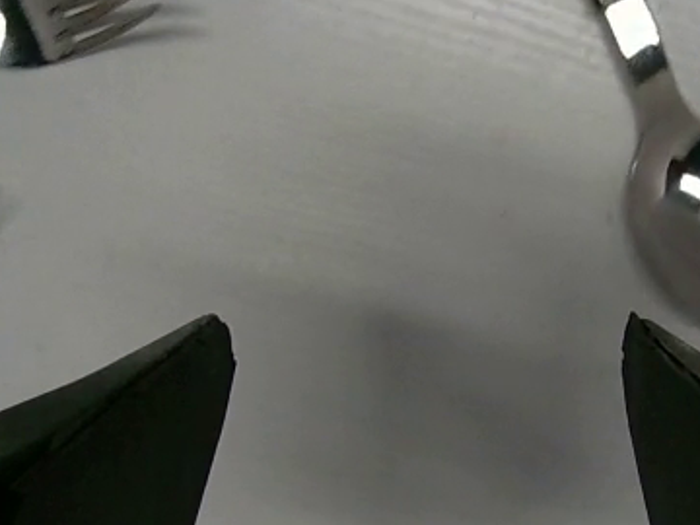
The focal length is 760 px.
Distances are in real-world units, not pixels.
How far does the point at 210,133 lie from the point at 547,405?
0.131 m

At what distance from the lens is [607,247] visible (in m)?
0.217

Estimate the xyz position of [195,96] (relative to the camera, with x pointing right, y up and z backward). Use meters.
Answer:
(-0.044, 0.048, -0.229)

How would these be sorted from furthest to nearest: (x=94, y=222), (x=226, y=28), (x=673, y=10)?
(x=94, y=222) → (x=226, y=28) → (x=673, y=10)

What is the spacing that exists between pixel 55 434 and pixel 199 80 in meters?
0.154

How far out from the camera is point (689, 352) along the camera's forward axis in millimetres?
116

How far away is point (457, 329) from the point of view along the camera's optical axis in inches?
9.10

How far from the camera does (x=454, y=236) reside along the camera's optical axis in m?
0.224

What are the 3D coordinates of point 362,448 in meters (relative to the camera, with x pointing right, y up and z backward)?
(0.005, -0.059, -0.246)

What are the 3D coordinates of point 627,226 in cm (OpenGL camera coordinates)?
(8.1, 1.0, -21.4)

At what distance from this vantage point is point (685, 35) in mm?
198

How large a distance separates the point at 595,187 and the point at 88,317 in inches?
6.37

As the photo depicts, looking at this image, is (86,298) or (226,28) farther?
(86,298)

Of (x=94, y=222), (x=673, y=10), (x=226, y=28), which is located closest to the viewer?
(x=673, y=10)

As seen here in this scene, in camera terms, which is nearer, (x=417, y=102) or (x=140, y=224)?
(x=417, y=102)

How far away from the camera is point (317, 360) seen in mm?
242

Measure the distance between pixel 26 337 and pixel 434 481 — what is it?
13.8cm

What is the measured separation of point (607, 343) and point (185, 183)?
136 mm

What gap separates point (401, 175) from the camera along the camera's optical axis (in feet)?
0.732

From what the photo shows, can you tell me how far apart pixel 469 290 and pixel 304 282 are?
0.165ft

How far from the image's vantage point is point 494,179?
21.8 cm

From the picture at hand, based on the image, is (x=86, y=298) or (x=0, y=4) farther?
(x=86, y=298)

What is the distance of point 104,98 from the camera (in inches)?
9.21
